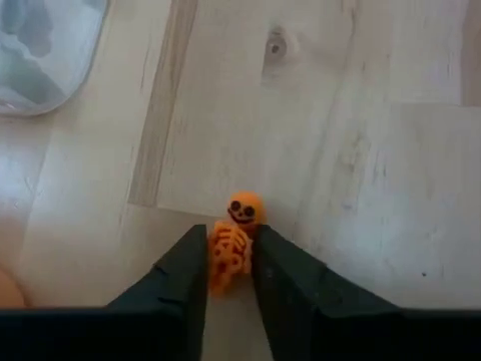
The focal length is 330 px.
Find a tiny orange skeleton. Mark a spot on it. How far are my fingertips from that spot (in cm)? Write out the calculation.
Where the fingertips would meet: at (231, 240), depth ~ 11.0 cm
Tiny orange skeleton: at (230, 239), depth ~ 9.6 cm
Ahead = object depth - fingertip depth = 9.6 - 11.0 = -1.4 cm
Right of the fingertips ~ -0.1 cm
Down from the fingertips ~ -0.3 cm
Distance = sqrt(ahead**2 + right**2 + down**2) = sqrt((-1.4)**2 + (-0.1)**2 + (-0.3)**2) = 1.4 cm
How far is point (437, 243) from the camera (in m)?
0.091
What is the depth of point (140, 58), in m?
0.128
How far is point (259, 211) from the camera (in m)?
0.103
